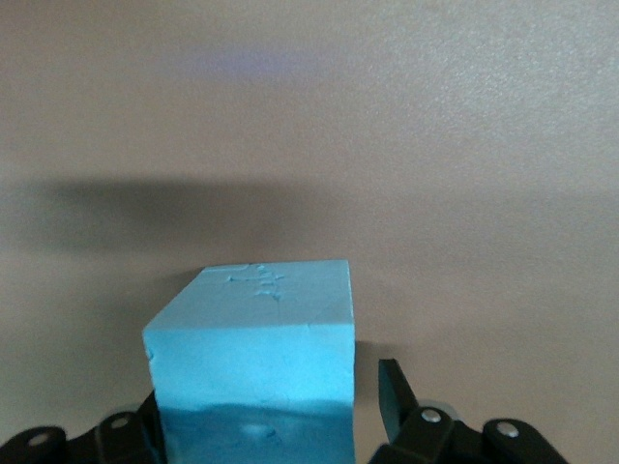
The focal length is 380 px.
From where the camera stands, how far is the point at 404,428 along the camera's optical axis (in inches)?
4.05

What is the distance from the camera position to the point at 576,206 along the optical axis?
15.2 centimetres

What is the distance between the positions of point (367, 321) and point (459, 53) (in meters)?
0.12

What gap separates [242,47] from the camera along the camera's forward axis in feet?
0.48

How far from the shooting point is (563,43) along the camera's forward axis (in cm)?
13.8

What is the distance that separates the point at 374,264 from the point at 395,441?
8.1cm

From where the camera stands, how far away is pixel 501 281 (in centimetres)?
16.2

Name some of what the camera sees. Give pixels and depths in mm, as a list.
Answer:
- light blue block (253,333): 106 mm

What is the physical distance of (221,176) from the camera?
0.16 m

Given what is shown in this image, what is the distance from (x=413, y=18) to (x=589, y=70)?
0.07m

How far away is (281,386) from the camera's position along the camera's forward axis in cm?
11.0

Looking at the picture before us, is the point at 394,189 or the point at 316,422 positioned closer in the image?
the point at 316,422

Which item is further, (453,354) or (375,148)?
(453,354)

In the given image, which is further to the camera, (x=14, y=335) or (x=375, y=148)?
(x=14, y=335)

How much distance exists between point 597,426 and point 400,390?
124mm

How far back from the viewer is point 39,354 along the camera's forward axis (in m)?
0.19

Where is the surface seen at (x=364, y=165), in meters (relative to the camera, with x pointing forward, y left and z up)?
(0.153, -0.021, 0.028)

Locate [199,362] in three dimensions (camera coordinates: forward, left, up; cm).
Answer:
(10.9, 3.3, -3.8)
